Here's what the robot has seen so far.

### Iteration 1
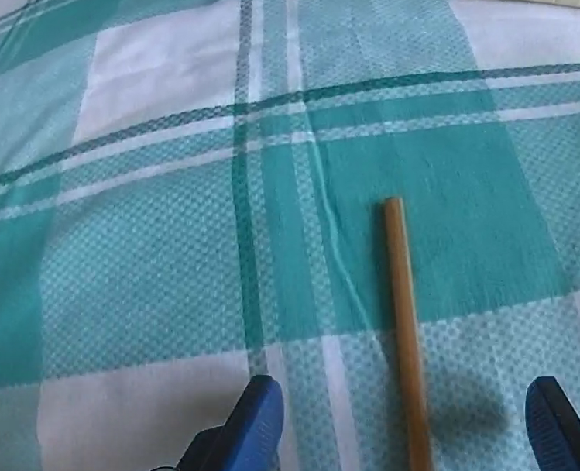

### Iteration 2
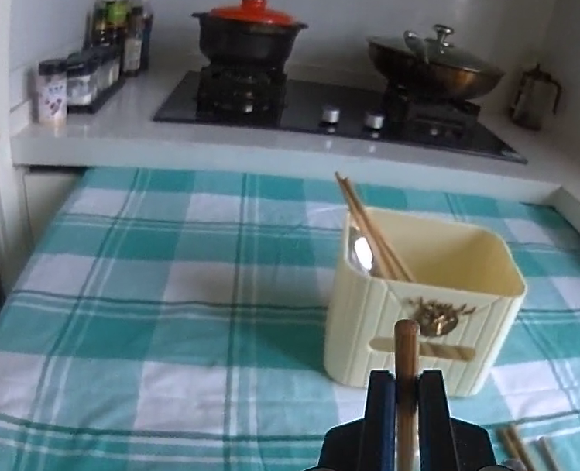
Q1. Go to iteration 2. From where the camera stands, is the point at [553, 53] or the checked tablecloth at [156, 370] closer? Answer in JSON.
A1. {"answer": "checked tablecloth at [156, 370]"}

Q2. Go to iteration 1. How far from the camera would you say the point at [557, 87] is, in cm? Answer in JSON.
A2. {"answer_cm": 16.6}

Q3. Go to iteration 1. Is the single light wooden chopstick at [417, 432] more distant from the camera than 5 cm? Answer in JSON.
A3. {"answer": true}

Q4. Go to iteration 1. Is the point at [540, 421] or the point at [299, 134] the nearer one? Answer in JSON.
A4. {"answer": "point at [540, 421]"}

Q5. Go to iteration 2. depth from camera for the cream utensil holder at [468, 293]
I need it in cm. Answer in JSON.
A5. {"answer_cm": 36.1}

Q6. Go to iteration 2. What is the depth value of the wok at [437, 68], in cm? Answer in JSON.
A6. {"answer_cm": 88.9}

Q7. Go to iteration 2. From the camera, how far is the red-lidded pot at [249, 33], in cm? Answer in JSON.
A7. {"answer_cm": 89.4}

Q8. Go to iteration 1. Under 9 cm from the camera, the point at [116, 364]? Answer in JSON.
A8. {"answer": false}

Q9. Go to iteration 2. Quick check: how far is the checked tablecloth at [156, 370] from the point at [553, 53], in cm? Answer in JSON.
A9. {"answer_cm": 133.3}

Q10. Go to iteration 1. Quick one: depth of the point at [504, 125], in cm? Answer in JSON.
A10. {"answer_cm": 16.1}

